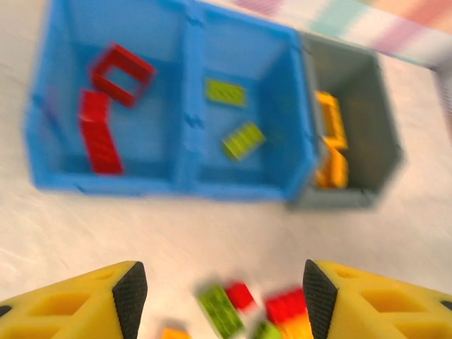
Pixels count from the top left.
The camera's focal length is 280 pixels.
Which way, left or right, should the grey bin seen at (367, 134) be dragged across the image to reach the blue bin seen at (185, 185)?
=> left
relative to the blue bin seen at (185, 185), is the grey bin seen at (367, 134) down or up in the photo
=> up
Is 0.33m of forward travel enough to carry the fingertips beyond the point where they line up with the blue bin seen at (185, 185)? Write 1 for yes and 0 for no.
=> 1
